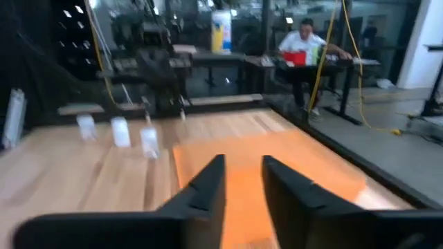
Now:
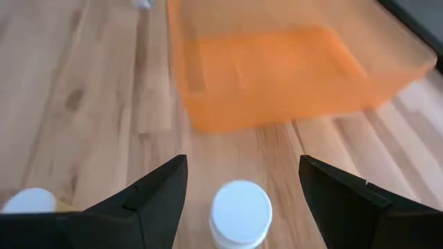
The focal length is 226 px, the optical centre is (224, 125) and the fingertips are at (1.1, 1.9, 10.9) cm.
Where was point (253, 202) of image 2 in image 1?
out of view
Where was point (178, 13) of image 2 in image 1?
[180, 161]
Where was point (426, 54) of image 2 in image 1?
[357, 172]
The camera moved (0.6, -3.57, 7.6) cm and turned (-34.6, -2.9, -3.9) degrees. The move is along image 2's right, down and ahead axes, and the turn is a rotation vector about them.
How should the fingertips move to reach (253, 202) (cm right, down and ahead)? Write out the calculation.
Same point in image 1: out of view, so can't triangulate
Depth by eye ≈ 13.6 cm
Right of the camera = (x − centre x) × depth ÷ focal length = (253 − 224) × 13.6 ÷ 226 = 1.7 cm
Down from the camera = (y − centre y) × depth ÷ focal length = (202 − 125) × 13.6 ÷ 226 = 4.6 cm
Offset = (right, down, depth) − fingertips = (1.7, 4.6, 13.6) − (1.1, 1.9, 10.9) = (0.6, 2.7, 2.7) cm
Between the fingers? no
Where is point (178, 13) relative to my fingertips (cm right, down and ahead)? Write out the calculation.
Same point in image 1: (180, 161)
Lens distortion: small
With the camera's turn undone = (180, 161) rotated by (34.6, 2.9, 3.9) degrees = (191, 14)
Parallax in x = 191 − 178 = 13 px
Pixels from centre = 191 − 224 = -33 px
Depth = (focal length × move right − pixels from centre × move ahead) ÷ parallax = (226 × 0.6 − (-33) × 7.6) ÷ 13 = (135.6 − (-250.8)) ÷ 13 = 386.4 ÷ 13 = 29.7 cm
Right of the camera ≈ -6.2 cm
Down from the camera ≈ -14.9 cm
Offset = (right, down, depth) − fingertips = (-6.2, -14.9, 29.7) − (1.1, 1.9, 10.9) = (-7.3, -16.8, 18.8) cm
Between the fingers? no
